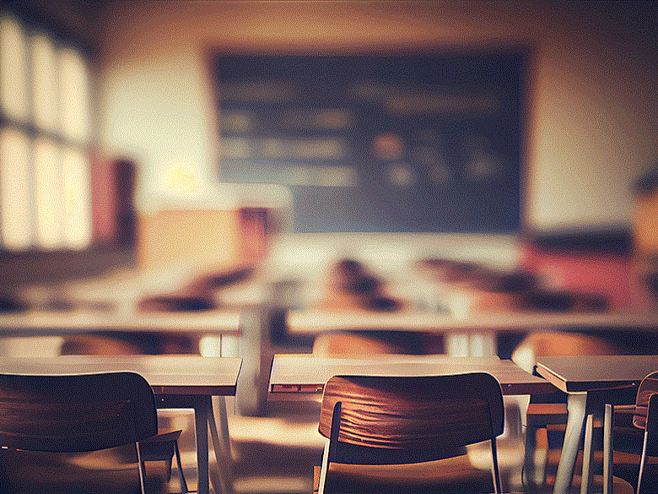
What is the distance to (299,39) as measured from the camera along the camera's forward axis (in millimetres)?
6599

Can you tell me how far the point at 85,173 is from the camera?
6.50 meters

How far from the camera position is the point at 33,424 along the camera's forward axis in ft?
3.67

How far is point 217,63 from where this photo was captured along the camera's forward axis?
21.6ft

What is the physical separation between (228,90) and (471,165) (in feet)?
10.1

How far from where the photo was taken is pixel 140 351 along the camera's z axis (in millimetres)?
2040

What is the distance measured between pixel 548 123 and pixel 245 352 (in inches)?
220

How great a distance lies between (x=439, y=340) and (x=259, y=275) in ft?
7.61

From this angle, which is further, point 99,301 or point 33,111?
point 33,111

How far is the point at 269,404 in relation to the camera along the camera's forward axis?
2.78m

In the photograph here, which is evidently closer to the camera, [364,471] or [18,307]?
[364,471]

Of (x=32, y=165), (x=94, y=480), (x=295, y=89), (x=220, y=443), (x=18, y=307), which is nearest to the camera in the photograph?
(x=94, y=480)

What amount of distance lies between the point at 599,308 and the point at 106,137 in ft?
19.7

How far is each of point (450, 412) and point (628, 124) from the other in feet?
22.6

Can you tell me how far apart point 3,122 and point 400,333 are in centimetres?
450

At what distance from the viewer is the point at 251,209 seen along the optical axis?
181 inches

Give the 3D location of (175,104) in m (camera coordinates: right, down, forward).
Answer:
(-1.93, -1.79, 6.72)

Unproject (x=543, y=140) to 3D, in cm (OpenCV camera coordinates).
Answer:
(265, -131, 669)

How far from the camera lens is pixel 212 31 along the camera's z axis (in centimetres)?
665

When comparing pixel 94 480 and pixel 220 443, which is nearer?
pixel 94 480

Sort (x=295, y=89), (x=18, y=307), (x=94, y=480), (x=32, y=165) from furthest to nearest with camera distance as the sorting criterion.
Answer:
(x=295, y=89)
(x=32, y=165)
(x=18, y=307)
(x=94, y=480)

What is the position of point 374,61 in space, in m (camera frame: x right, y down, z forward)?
(0.56, -2.28, 6.62)

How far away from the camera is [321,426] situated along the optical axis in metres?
1.16
